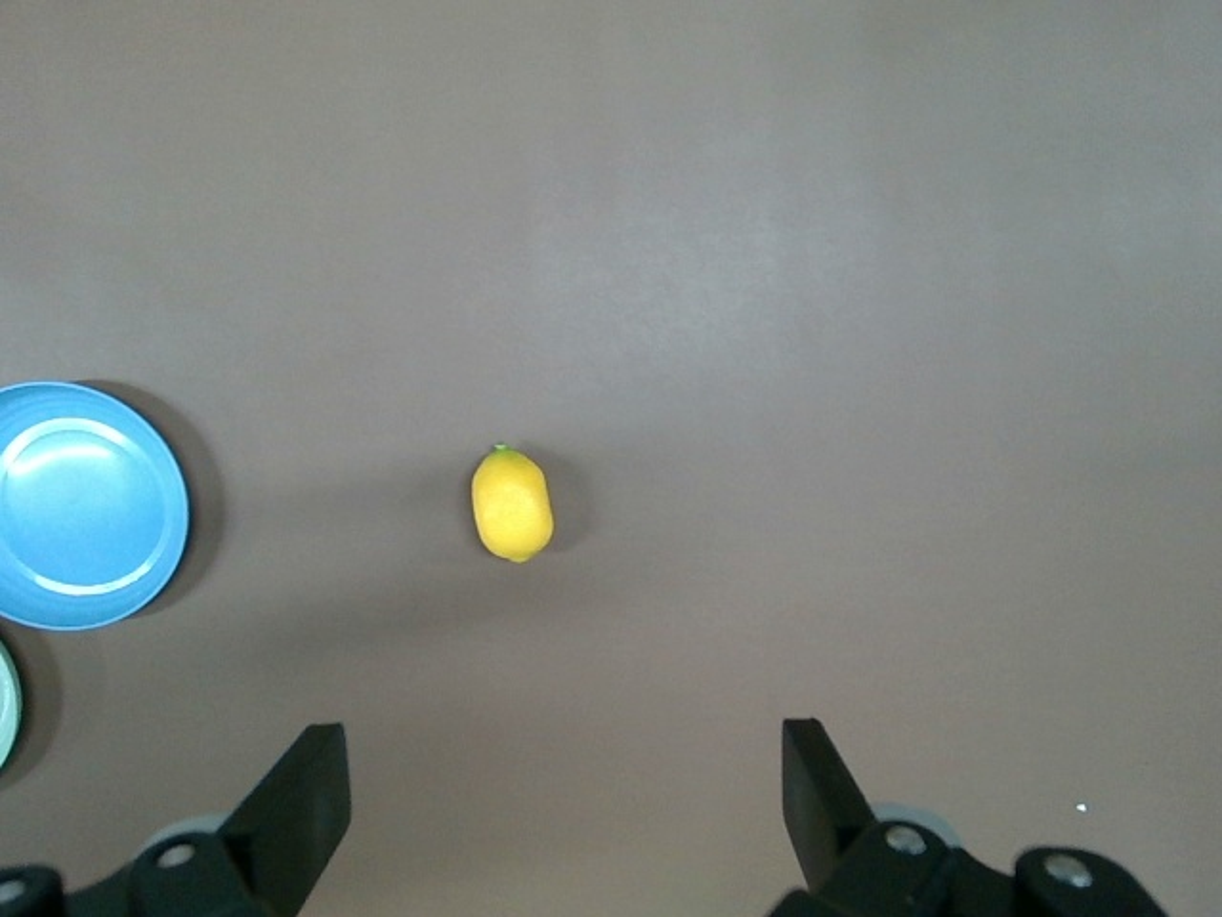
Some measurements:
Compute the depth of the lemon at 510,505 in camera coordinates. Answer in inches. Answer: roughly 21.2 in
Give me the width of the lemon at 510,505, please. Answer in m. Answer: roughly 0.055 m
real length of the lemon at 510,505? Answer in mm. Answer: roughly 91 mm
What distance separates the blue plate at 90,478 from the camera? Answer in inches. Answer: roughly 22.8 in
